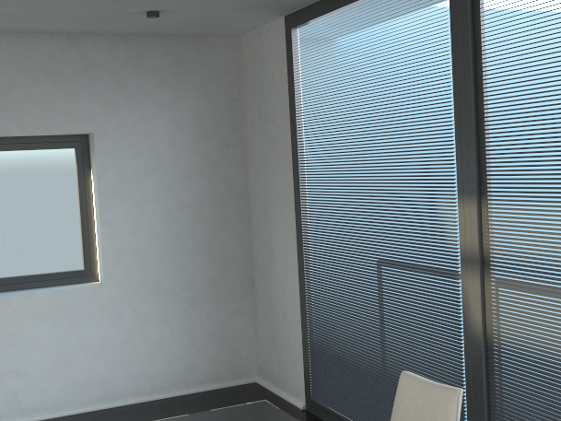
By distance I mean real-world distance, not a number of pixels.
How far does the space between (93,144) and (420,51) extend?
9.26 feet

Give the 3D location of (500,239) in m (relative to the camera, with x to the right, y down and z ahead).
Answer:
(0.98, 0.13, 3.61)

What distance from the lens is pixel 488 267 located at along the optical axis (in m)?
3.67

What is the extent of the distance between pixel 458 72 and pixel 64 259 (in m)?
3.51

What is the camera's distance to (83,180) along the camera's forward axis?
6.12 metres

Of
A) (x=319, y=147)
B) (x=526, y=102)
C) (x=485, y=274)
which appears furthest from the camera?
(x=319, y=147)

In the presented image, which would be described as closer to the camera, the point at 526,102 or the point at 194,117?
the point at 526,102

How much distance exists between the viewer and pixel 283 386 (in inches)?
237

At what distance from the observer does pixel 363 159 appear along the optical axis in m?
4.69

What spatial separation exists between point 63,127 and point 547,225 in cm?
374

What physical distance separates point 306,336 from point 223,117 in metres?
1.85

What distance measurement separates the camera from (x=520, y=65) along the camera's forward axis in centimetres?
340

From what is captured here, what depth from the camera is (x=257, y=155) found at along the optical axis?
6156 millimetres

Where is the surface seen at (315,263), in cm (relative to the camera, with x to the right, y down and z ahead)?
(23, 35, 536)

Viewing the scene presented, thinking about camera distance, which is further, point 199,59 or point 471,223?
point 199,59

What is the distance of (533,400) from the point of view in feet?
11.3

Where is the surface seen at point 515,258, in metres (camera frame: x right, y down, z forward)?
(1.03, 0.21, 3.52)

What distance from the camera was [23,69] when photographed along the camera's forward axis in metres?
5.74

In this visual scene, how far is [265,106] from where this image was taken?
5.94m

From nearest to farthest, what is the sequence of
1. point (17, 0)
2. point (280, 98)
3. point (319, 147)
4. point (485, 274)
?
point (485, 274)
point (17, 0)
point (319, 147)
point (280, 98)

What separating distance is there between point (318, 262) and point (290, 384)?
1.10m

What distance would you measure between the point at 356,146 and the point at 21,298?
265 cm

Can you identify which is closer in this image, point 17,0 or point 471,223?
point 471,223
